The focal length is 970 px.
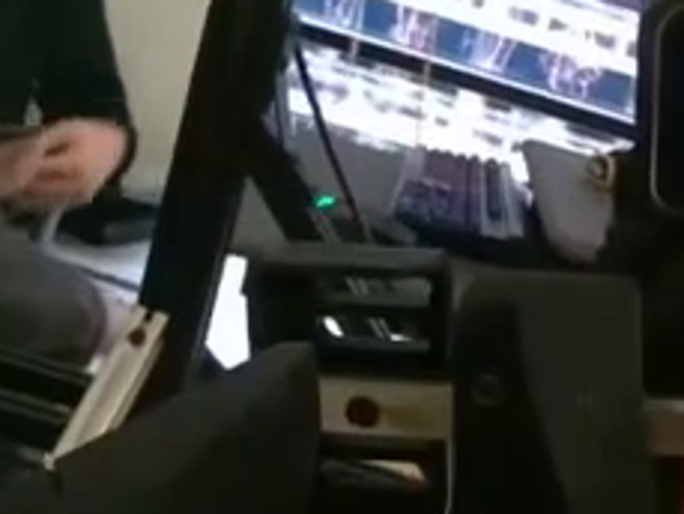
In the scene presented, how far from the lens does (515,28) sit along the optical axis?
10.505 feet

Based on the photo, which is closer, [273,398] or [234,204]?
[273,398]

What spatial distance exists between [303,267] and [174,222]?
43.1 cm

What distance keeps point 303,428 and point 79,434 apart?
1.640ft

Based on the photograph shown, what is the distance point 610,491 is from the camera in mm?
122

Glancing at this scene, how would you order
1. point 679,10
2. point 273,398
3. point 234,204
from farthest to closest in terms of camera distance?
point 234,204 > point 679,10 > point 273,398

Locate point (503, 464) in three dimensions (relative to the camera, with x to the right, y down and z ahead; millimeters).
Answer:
(26, 33, 156)

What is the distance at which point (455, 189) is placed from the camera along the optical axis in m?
1.21

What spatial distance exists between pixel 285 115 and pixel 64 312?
0.22 m

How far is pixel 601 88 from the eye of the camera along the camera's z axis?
10.337 ft

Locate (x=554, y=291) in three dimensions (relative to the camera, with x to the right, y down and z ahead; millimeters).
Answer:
(34, 6, 151)

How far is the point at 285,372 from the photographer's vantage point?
10.0 cm

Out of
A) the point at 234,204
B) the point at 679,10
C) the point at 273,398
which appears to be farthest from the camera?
the point at 234,204

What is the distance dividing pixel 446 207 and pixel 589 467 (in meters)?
1.00

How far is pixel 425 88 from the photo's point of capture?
334.3 centimetres

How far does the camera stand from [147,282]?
61.1 cm

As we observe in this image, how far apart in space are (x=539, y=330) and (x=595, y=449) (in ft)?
0.08

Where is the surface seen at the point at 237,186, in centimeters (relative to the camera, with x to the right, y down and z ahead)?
(-5.6, -4.1, 58.5)

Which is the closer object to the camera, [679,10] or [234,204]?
[679,10]

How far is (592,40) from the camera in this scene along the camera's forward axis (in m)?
3.13

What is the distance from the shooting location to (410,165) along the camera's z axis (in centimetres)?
129.3

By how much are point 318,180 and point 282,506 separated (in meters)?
0.52
